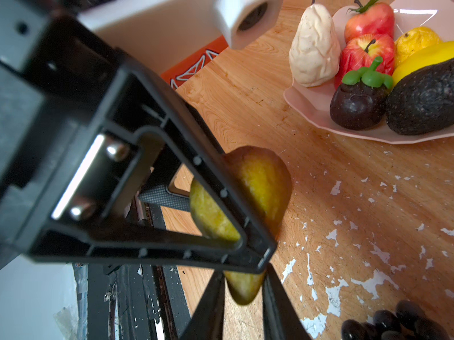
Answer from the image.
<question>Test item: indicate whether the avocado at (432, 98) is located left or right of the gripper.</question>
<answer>right</answer>
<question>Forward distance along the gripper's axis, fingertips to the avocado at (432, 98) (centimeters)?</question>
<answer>10.4</answer>
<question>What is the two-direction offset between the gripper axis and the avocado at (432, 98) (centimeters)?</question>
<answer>right by 15.6, then up by 6.4</answer>
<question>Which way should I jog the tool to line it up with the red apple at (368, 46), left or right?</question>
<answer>right</answer>
